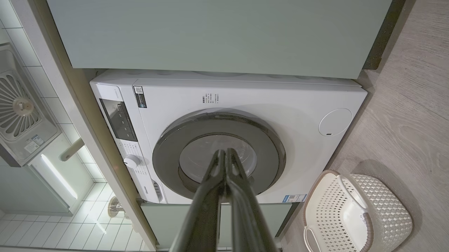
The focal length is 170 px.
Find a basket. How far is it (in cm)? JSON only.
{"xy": [357, 219], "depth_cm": 56.5}
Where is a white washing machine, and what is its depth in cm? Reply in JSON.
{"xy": [181, 114], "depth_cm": 52.1}
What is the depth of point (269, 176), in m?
0.681
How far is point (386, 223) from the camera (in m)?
0.355
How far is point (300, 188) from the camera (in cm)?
79.4
